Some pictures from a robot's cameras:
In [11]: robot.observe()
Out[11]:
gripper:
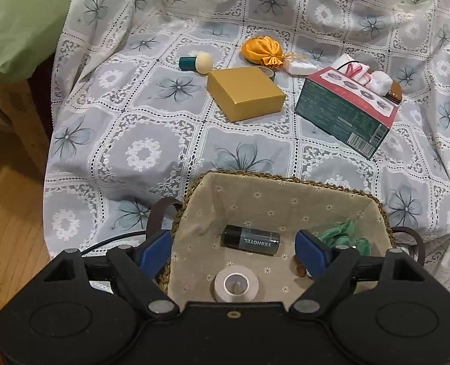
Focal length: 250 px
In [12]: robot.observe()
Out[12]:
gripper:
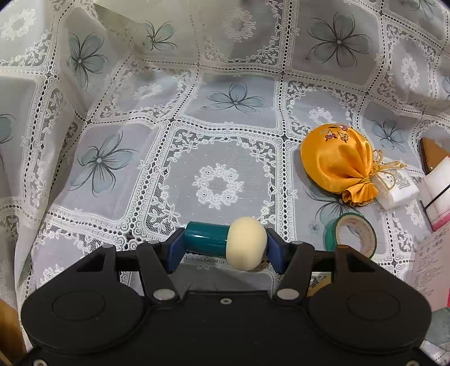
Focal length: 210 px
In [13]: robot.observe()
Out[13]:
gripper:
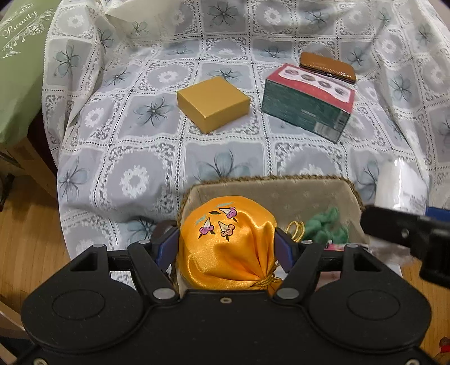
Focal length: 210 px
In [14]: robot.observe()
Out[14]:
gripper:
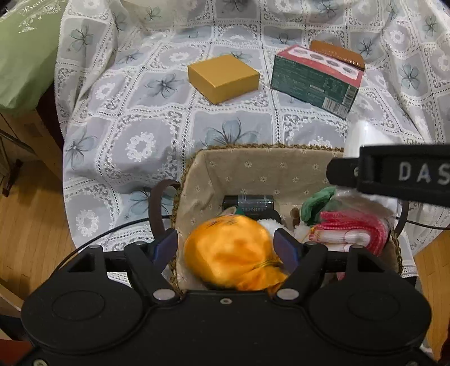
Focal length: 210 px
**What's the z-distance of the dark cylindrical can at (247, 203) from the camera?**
Approximately 282 mm

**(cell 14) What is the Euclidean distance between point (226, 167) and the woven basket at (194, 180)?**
Approximately 50 mm

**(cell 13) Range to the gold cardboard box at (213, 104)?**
Approximately 294 mm

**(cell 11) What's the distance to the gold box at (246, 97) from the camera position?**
Approximately 312 mm

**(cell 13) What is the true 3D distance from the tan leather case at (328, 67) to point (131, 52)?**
Approximately 527 mm

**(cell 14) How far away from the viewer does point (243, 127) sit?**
Approximately 269 mm

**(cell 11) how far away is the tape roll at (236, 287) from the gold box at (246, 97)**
Approximately 237 mm

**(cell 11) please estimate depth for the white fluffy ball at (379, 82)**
Approximately 400 mm

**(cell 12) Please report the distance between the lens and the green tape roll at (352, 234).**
Approximately 167 mm

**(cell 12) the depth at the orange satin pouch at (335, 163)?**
Approximately 171 mm

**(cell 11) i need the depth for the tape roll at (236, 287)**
Approximately 259 mm

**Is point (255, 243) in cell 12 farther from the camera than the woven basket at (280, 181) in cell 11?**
No

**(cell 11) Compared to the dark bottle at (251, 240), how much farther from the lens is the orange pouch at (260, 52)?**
Approximately 125 mm

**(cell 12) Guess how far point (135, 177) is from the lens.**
Approximately 176 mm

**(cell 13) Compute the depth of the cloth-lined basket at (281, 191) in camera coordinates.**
Approximately 274 mm

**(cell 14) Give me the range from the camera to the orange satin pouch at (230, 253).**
Approximately 129 mm

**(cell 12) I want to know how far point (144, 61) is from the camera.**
Approximately 254 mm

